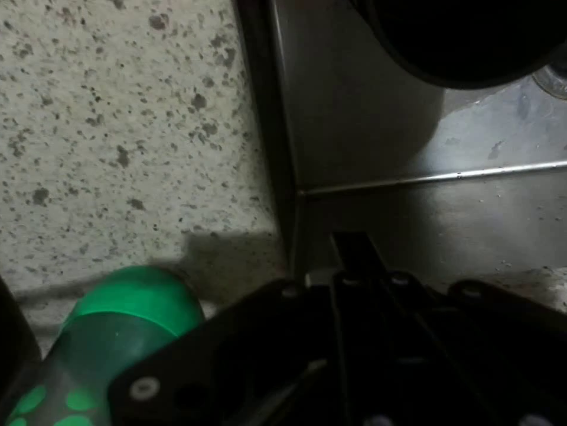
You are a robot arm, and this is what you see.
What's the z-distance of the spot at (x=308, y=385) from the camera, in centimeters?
9 cm
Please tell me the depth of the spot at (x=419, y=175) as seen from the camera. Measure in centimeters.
42 cm
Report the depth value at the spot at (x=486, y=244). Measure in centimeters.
34 cm
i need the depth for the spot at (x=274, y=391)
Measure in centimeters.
12 cm
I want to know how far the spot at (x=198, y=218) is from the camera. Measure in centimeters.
27 cm
